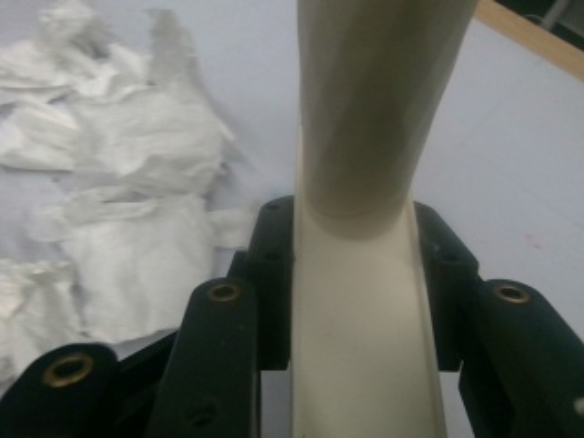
The spot at column 121, row 398 appears at a camera distance of 6.2 centimeters.
The spot at column 331, row 203 appears at a camera distance of 9.2 centimeters.
The spot at column 92, row 77 appears at a camera distance of 22.3 centimeters.
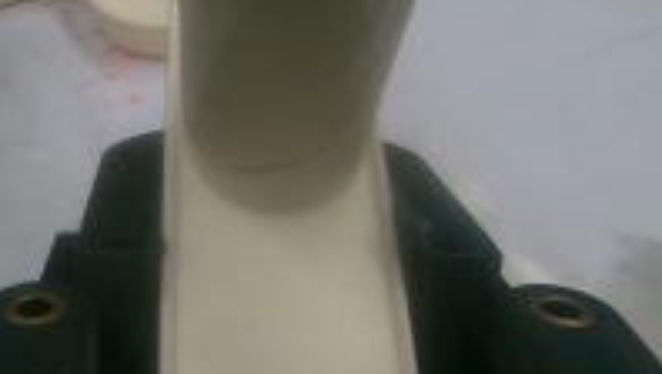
The spot at column 633, row 5 appears at a camera distance of 38.7 centimeters.
The spot at column 295, row 322 appears at a camera distance of 8.2 centimeters.
The spot at column 616, row 165 appears at a camera distance of 30.4 centimeters.
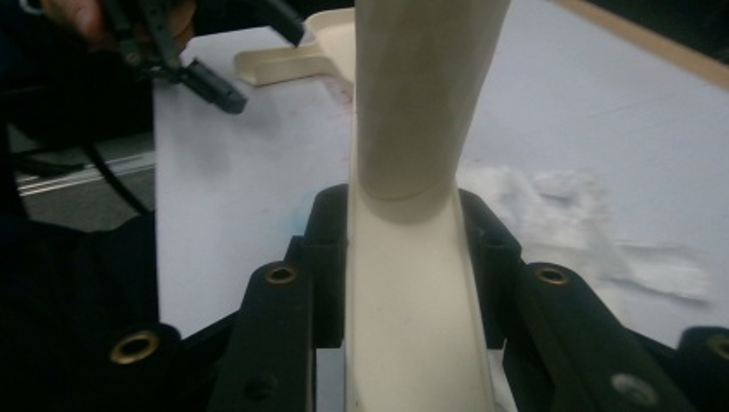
The spot at column 619, row 381 appears at a camera distance of 4.8 centimeters.
The spot at column 444, row 351 appears at a camera distance of 7.1 centimeters.
The spot at column 186, row 90 appears at a camera distance of 33.7 centimeters.
